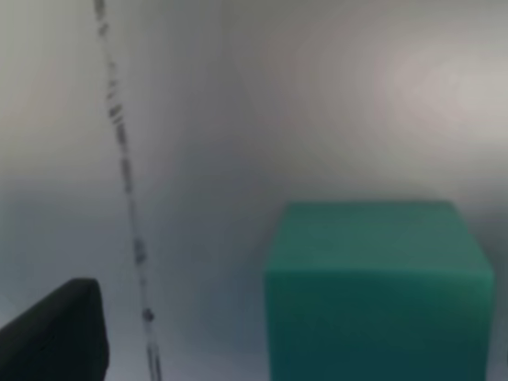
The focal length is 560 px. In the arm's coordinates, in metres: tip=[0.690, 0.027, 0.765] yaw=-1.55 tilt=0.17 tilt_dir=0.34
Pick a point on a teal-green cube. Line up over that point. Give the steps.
Teal-green cube: pixel (379, 288)
Spot straight below the gripper: (311, 299)
Gap right in the picture ≈ 0.012 m
Gap up in the picture ≈ 0.013 m
Picture right, in the arm's axes = (cos(yaw), sin(yaw)) = (cos(-1.55), sin(-1.55)) = (0.021, -1.000)
Picture up, in the arm's axes = (-sin(yaw), cos(yaw)) = (1.000, 0.021)
Move = gap right × picture right + gap up × picture up = 0.012 × (0.021, -1.000) + 0.013 × (1.000, 0.021) = (0.013, -0.012) m
New position = tip + move = (0.690, 0.027) + (0.013, -0.012) = (0.703, 0.015) m
Distance to move = √(0.013² + (-0.012)²) = 0.018 m
Already lined up (within 0.02 m)? 0.018 < 0.02, so yes
